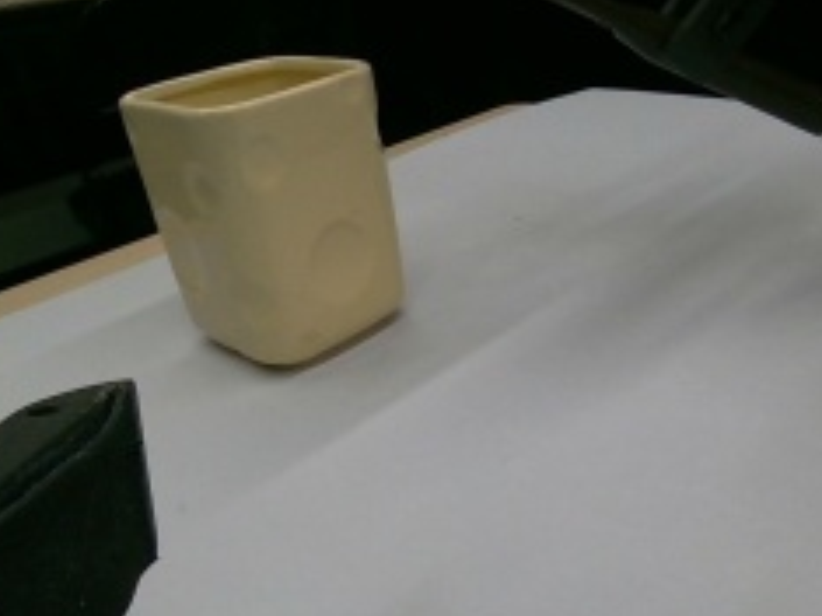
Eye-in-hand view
Query: What's the camera depth reading for the cup at <250, 134>, in centimeters?
Result: Around 26.9 centimetres.
Query: need width of the cup at <250, 134>
(in centimeters)
Result: About 9.5 centimetres across.
